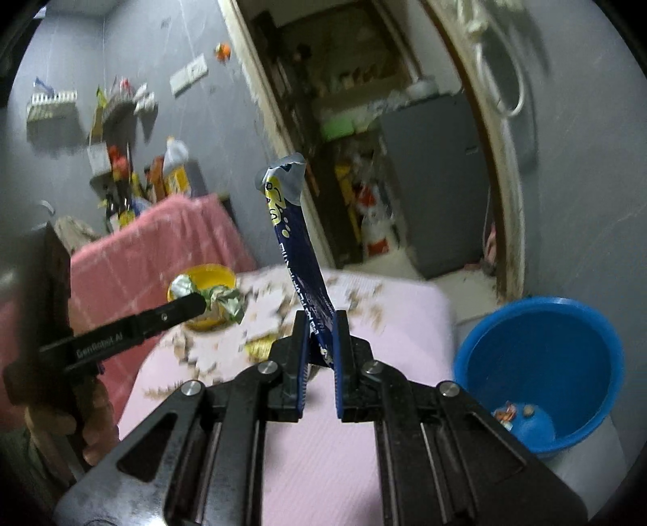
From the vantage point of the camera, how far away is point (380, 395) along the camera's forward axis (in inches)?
2.64

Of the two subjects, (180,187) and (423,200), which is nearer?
(180,187)

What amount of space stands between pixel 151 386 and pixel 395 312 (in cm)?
38.9

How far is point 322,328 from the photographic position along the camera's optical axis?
113mm

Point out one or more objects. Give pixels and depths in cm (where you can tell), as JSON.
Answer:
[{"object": "crumpled wrapper", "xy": [220, 297]}, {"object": "yellow bowl", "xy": [214, 275], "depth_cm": 48.6}, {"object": "blue bucket", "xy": [538, 364]}, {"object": "dark blue packet", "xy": [297, 243]}]

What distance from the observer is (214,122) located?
2.312 feet

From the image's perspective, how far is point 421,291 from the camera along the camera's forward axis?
386 mm

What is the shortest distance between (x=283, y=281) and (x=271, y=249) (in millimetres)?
390

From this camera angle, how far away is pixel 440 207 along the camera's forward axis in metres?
1.035

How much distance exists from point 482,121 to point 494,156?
128 mm

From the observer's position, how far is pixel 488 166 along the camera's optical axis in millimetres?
700

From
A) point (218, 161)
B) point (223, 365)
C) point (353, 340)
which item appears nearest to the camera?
point (353, 340)

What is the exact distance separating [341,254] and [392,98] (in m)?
1.307

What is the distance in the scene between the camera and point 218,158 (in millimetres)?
754

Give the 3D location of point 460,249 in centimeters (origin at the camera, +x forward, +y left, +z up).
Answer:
(109.7, -70.5, 4.0)

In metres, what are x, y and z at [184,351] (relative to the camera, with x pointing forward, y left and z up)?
(0.350, 0.225, -0.157)

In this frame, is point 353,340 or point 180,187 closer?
point 353,340

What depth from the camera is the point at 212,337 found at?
386 mm
